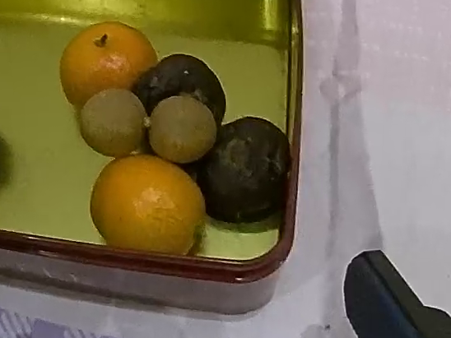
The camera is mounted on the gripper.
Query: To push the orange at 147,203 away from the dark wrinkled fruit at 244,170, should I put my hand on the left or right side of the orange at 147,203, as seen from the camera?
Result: Right.
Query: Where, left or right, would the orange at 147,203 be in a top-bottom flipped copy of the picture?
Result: Left.
